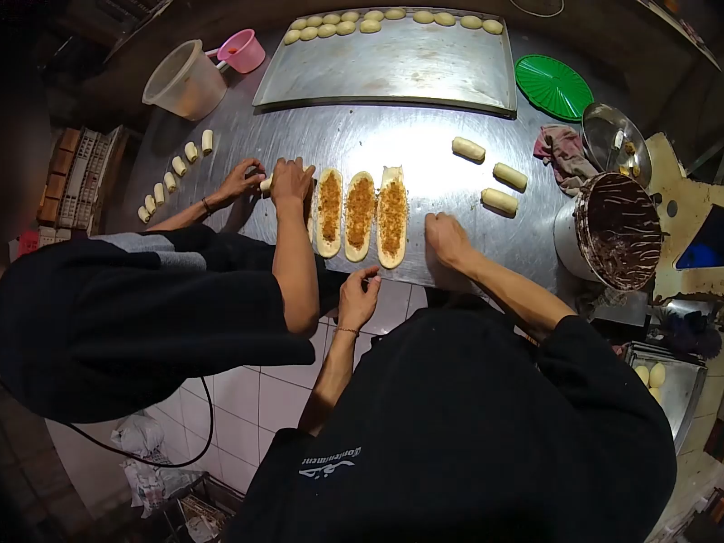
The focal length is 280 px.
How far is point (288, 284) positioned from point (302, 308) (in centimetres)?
4.1

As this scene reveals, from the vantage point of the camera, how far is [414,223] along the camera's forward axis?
23.08 inches

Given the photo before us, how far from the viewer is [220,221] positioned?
706 mm

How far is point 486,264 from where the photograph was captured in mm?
429

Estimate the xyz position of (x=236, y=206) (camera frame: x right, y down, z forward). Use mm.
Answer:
(-342, -180, 692)

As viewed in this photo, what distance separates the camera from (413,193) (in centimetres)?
59.1

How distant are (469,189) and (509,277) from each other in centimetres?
25.5

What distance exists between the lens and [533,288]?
1.185 ft

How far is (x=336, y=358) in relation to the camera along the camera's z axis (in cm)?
44.5

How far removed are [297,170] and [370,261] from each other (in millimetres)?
255

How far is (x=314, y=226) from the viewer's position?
627 millimetres

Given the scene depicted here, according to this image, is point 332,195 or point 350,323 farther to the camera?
point 332,195

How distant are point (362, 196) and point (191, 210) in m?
0.385

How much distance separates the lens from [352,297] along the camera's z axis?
0.493m

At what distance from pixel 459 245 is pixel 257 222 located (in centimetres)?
48.5

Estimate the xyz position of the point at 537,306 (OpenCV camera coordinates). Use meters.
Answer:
(0.251, 0.047, 0.342)

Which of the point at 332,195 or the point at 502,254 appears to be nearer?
the point at 502,254

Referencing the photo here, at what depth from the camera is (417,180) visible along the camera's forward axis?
592mm

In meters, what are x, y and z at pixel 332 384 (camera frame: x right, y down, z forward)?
(-0.051, 0.183, 0.425)

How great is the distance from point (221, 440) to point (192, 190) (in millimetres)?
1806
